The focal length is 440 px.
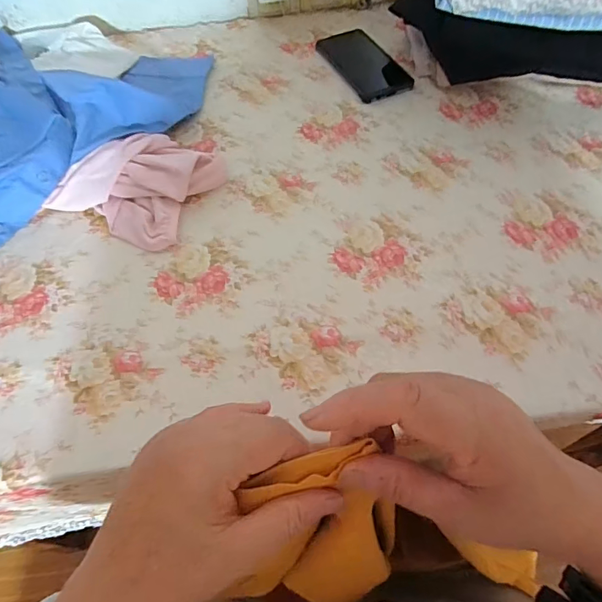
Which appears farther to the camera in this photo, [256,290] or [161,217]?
[161,217]

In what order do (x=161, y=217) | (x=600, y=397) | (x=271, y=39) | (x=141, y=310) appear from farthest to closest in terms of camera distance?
(x=271, y=39) → (x=161, y=217) → (x=141, y=310) → (x=600, y=397)

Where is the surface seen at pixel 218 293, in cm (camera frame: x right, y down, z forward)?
(-8.4, -0.8, 44.4)

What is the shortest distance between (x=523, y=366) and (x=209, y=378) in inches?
11.07

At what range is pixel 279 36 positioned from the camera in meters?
0.699

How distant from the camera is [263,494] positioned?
0.225 m

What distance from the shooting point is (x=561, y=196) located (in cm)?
49.2

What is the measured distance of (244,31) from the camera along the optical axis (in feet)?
2.337

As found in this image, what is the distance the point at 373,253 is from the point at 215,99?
1.097ft

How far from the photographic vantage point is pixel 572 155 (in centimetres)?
52.6

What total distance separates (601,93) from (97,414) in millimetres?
723

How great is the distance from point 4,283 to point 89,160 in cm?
16.5

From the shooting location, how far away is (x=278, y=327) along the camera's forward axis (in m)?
0.417

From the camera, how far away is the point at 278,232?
0.479 metres

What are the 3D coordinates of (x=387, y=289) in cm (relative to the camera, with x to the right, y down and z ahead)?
(8.5, -1.2, 43.2)

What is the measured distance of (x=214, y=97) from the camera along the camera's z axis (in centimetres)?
60.4

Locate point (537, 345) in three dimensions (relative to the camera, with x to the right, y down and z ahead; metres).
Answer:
(0.215, 0.041, 0.397)

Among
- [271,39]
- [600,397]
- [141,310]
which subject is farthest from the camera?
[271,39]

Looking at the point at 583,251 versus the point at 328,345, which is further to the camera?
the point at 583,251

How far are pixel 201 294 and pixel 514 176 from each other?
15.03 inches

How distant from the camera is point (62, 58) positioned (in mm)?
623

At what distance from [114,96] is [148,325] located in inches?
12.62

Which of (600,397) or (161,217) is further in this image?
(161,217)
